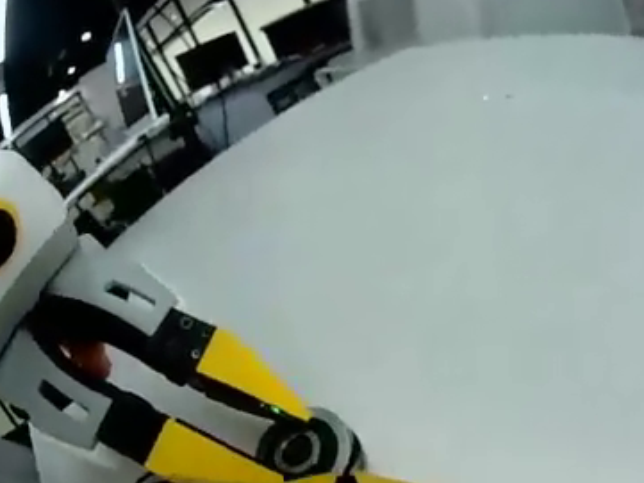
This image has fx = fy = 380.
The camera is separated from the spot at (322, 482) by 8.9 cm.
Comparing the spot at (639, 378) with the spot at (334, 163), the nearer to the camera is the spot at (639, 378).
The distance from the camera to the spot at (359, 419) exceeds that to the held wheel near (300, 446) by 2.2 cm.
From where the picture was taken, the spot at (375, 287) is about 21.2 cm away.
The spot at (330, 155) and the spot at (163, 305) differ in depth, and the closer of them is the spot at (163, 305).
In the real scene, the spot at (334, 163) and the held wheel near (300, 446) are separated by 31.7 cm, point to point.
